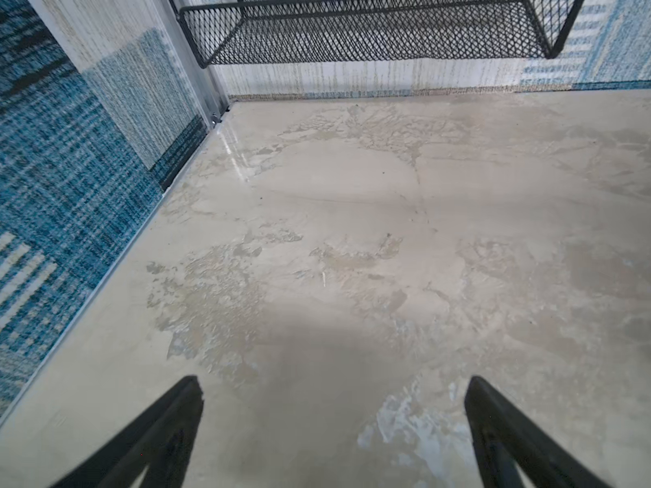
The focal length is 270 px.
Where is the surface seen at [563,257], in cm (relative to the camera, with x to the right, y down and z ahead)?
(17.4, 0.9, 19.3)

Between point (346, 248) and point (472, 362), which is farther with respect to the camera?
point (346, 248)

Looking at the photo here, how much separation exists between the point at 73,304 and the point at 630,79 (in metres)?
0.682

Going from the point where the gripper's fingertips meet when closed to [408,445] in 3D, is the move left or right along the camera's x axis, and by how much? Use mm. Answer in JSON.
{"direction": "right", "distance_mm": 41}

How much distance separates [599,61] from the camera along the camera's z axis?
1.045 feet

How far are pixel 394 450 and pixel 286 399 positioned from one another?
65 mm

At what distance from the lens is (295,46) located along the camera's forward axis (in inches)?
12.84

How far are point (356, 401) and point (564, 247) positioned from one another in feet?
0.606

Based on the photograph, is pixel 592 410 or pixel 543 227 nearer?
pixel 592 410

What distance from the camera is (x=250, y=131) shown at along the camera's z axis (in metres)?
0.354

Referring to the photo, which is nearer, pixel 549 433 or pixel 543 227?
pixel 549 433

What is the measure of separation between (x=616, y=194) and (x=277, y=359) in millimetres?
299

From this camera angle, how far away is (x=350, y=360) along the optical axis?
17.3 cm

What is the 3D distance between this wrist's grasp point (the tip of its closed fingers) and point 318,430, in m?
0.076

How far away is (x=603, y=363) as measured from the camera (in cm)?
15.3

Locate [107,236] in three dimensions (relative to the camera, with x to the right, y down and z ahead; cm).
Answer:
(-24.0, -0.8, 31.0)

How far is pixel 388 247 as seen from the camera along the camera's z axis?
0.220 m

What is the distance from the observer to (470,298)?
0.185 meters

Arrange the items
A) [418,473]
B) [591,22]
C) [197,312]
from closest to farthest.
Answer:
1. [418,473]
2. [197,312]
3. [591,22]

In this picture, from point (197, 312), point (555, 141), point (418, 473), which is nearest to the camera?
point (418, 473)

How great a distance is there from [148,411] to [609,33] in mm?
514

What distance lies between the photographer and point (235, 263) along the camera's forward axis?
9.11 inches

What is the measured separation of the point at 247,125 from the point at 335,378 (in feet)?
1.043

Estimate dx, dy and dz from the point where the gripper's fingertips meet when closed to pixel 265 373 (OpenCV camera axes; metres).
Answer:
(-0.041, 0.029, 0.080)

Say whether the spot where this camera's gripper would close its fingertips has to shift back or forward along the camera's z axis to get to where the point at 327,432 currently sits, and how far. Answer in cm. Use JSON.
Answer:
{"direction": "forward", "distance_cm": 5.7}

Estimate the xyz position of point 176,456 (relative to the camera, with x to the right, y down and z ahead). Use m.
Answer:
(-0.043, 0.058, 0.083)

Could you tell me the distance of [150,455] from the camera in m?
0.069
